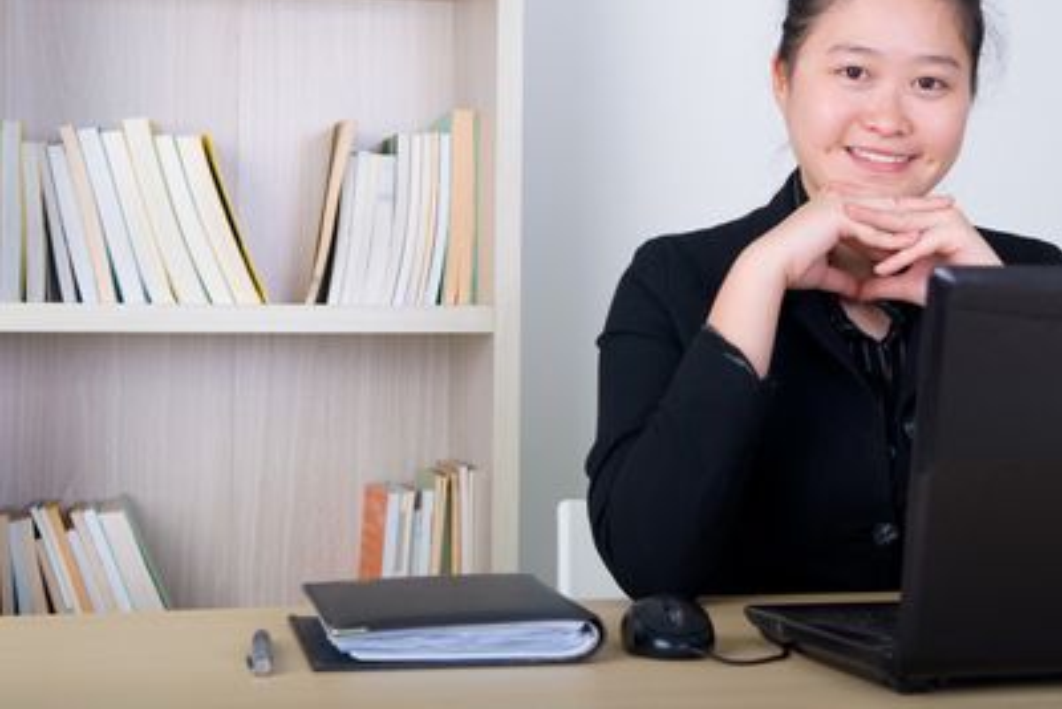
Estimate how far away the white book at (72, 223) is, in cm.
265.2
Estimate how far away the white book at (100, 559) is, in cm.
274.2
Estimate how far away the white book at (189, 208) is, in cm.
269.7
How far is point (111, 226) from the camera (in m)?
2.66
